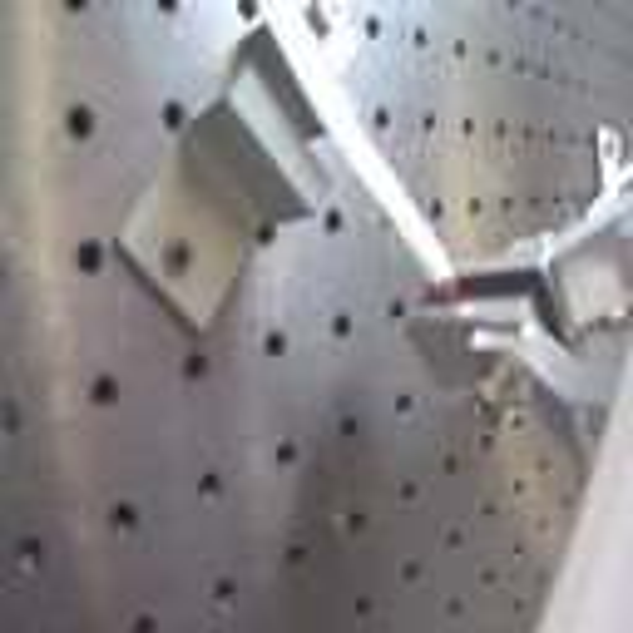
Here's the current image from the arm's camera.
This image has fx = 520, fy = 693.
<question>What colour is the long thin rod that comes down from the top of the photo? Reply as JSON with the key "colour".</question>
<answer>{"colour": "white"}</answer>
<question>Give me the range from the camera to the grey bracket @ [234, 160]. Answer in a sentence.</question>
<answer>From where the picture was taken, the grey bracket @ [234, 160] is about 121 millimeters away.</answer>
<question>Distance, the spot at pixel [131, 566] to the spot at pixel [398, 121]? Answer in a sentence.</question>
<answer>The straight-line distance between the spot at pixel [131, 566] and the spot at pixel [398, 121] is 134 millimeters.</answer>
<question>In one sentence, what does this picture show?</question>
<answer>A blurry view of a metal surface covered in holes, with a grey bent bracket fixed to it, a white rod, and a grey gripper-like mechanism on the right.</answer>
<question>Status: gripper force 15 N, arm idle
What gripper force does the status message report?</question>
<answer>15 N</answer>
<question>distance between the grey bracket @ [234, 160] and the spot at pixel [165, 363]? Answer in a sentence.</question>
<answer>The spot at pixel [165, 363] lies at a distance from the grey bracket @ [234, 160] of about 41 millimeters.</answer>
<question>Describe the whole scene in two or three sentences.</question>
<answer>A shiny grey metal surface with rows of dark round holes fills most of the view. A bent metal bracket is fastened to it on the left, and a white rod runs down from the top towards a grey mechanical part on the right. A smooth pale shape also shows at the lower right edge, and the image is rather blurry.</answer>
